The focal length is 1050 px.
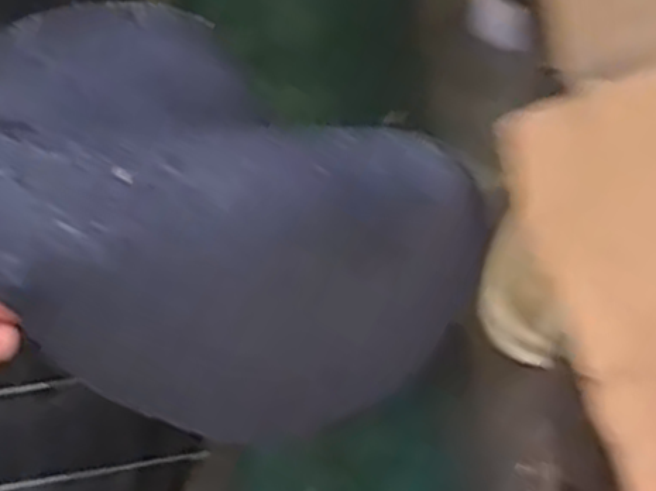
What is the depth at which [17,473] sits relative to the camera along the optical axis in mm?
1097

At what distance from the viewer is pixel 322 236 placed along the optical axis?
463 millimetres

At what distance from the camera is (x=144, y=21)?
0.61 m

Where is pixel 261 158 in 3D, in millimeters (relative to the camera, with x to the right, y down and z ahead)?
(-29, -38, 475)

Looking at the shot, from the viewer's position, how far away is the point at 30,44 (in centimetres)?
53.7

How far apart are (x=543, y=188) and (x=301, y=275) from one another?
0.544 feet

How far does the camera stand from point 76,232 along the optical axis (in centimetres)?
37.5

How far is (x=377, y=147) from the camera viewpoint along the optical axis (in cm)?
53.4

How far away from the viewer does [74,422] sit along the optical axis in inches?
43.40

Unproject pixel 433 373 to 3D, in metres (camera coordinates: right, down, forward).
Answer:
(0.125, 0.151, 1.224)

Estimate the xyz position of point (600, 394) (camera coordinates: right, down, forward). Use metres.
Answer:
(0.142, 0.078, 0.536)

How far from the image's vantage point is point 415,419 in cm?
122.9

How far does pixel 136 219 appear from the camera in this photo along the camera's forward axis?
1.299 ft

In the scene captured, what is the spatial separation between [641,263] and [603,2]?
160 millimetres
